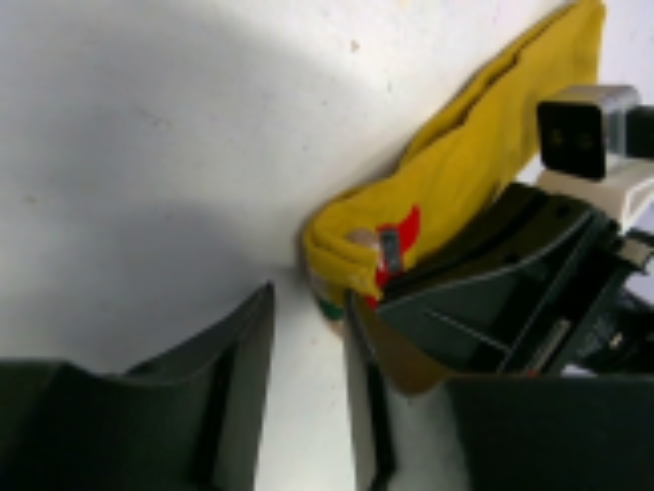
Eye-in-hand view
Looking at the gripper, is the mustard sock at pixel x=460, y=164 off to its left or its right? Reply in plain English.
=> Right.
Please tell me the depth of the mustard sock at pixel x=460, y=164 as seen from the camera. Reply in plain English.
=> Depth: 7.6 in.
